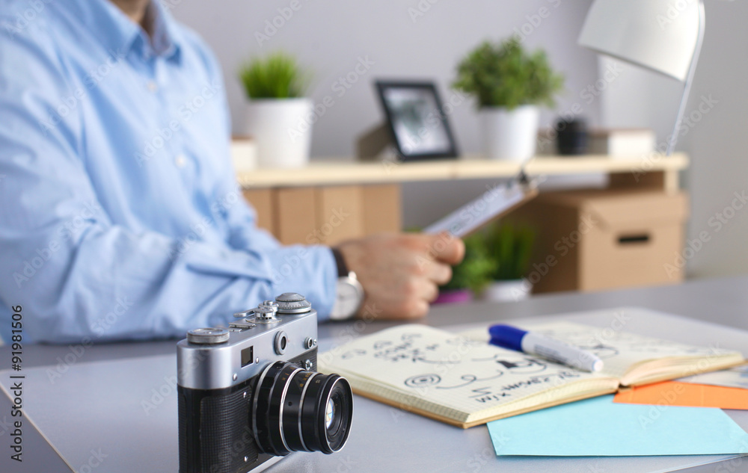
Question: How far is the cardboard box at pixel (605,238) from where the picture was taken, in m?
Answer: 1.872

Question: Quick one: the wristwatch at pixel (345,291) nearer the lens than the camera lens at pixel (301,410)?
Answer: no

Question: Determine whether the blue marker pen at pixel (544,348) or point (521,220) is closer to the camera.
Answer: blue marker pen at pixel (544,348)

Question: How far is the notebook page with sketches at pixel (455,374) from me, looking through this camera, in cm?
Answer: 77.1

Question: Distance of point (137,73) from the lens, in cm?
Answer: 113.1

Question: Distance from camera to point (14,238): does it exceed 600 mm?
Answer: yes

